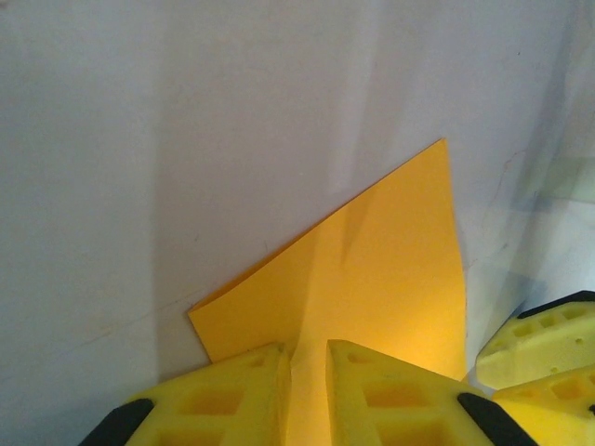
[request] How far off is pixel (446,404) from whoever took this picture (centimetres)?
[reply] It's about 6.1 cm away.
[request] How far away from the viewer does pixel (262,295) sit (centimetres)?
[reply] Looks like 8.4 cm.
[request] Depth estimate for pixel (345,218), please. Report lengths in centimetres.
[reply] 9.7 cm.
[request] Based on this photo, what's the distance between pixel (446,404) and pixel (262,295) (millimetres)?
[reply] About 43 mm apart.
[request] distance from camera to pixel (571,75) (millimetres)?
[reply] I'd estimate 184 mm.
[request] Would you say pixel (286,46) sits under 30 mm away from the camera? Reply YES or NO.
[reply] NO.
